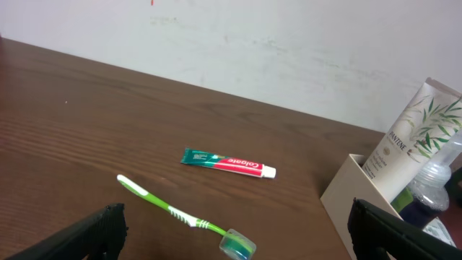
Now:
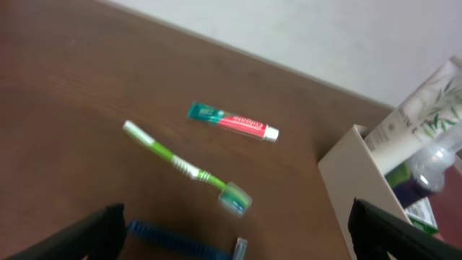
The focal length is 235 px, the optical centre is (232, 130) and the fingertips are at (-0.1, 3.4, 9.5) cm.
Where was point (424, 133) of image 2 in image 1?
[420, 154]
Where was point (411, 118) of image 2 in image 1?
[403, 141]
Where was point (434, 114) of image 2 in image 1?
[424, 134]
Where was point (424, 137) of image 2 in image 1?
[421, 158]
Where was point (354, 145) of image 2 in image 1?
[354, 174]
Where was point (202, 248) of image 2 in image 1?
out of view
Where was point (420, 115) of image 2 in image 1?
[411, 136]
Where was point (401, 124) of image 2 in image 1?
[394, 147]
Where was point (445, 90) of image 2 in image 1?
[429, 110]
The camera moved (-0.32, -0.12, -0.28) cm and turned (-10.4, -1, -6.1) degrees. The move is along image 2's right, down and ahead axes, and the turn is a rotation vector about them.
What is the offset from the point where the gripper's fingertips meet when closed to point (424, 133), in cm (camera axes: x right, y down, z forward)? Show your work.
In image 1: (420, 154)
Lens distortion: small
Without the rotation = (420, 154) rotated by (10.4, 1, 6.1) degrees = (424, 132)
Shift in y = 132 - 133 = -1 px, too small to triangulate
Estimated depth ≈ 23.9 cm
Right of the camera ≈ 19.8 cm
Down from the camera ≈ 0.4 cm
Offset = (right, down, depth) - fingertips = (19.8, 0.4, 23.9) - (-0.1, 3.4, 9.5) = (19.9, -3.0, 14.4) cm
Would closing now pinch that exact spot? no
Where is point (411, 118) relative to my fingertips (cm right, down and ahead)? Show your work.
In image 1: (403, 141)
Lens distortion: small
Without the rotation = (403, 141) rotated by (10.4, 1, 6.1) degrees = (410, 117)
Shift in x = 410 - 411 = -1 px, too small to triangulate
Estimated depth ≈ 25.2 cm
Right of the camera ≈ 19.4 cm
Down from the camera ≈ -1.3 cm
Offset = (right, down, depth) - fingertips = (19.4, -1.3, 25.2) - (-0.1, 3.4, 9.5) = (19.5, -4.7, 15.7) cm
Would closing now pinch that exact spot? no
